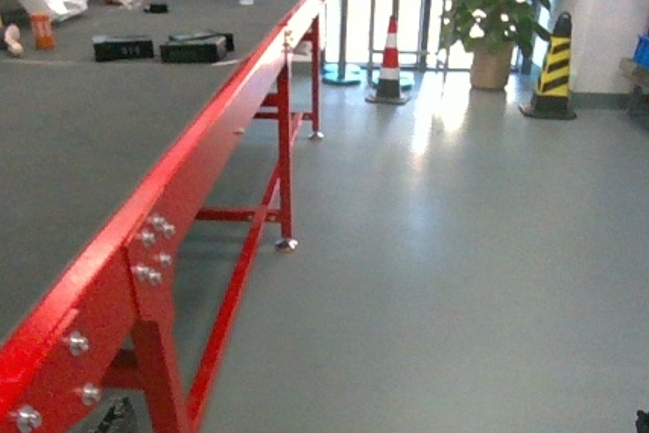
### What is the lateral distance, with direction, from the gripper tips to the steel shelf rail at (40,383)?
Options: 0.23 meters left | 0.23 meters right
0.23 meters left

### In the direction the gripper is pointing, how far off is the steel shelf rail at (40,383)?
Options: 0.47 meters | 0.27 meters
0.27 meters

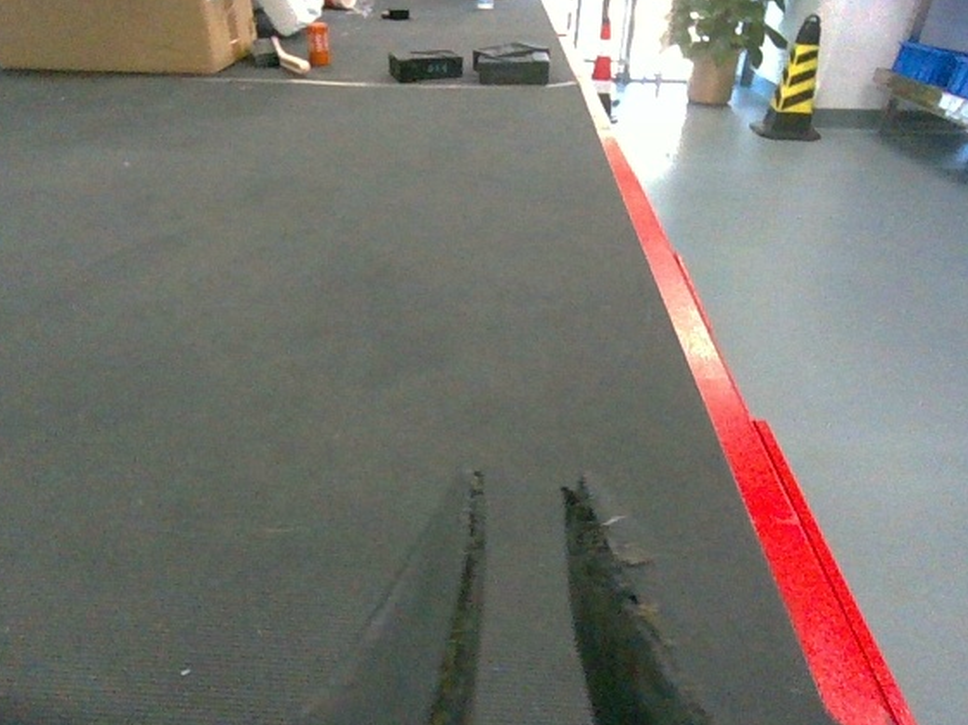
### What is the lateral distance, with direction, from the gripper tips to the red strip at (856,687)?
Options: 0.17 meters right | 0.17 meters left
0.17 meters right

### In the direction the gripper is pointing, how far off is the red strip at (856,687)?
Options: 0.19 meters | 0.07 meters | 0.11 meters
0.11 meters

